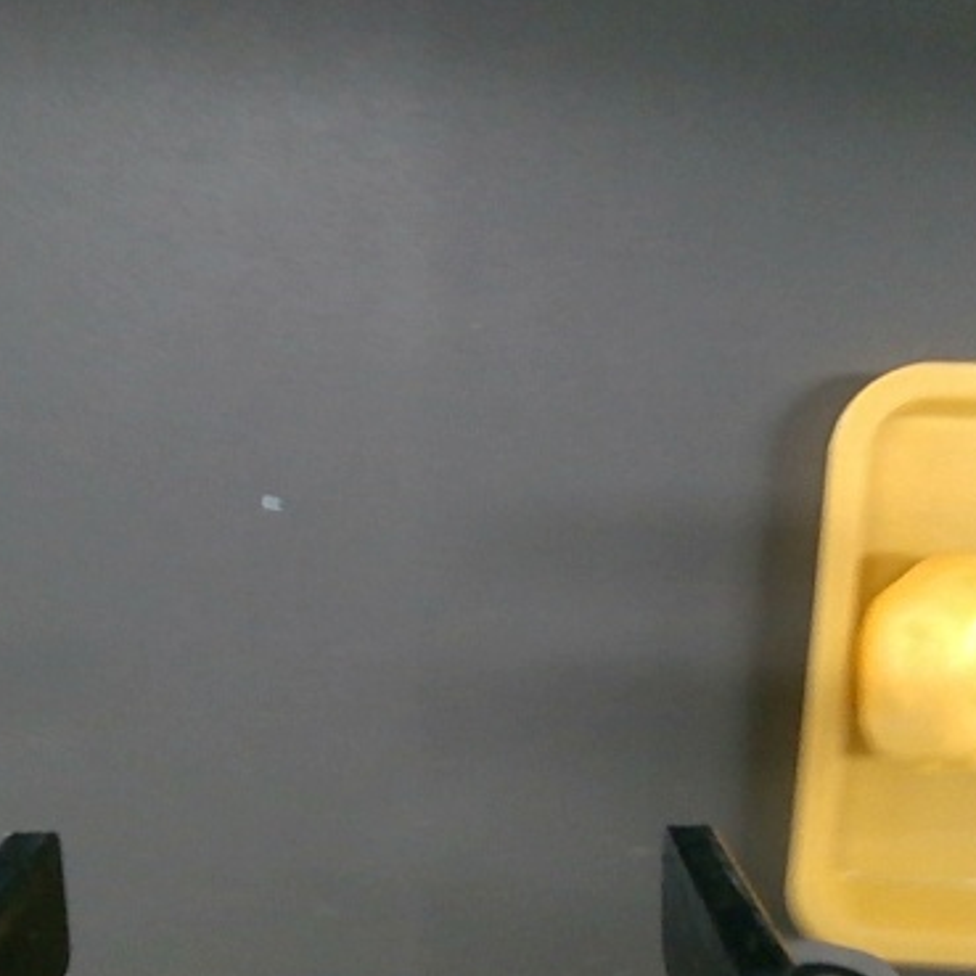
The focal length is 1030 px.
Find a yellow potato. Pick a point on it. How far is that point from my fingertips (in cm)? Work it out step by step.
Where the fingertips would meet: pixel (367, 896), depth ≈ 16.4 cm
Yellow potato: pixel (948, 630), depth ≈ 40.0 cm
Ahead = object depth − fingertip depth = 40.0 − 16.4 = 23.6 cm
Right of the fingertips ≈ 21.3 cm
Down from the fingertips ≈ -1.4 cm
Straight-line distance = √(ahead² + right² + down²) = √(23.6² + 21.3² + (-1.4)²) = 31.8 cm
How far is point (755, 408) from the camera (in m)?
0.440
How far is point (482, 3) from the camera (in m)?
0.418
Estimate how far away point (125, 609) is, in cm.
48.1
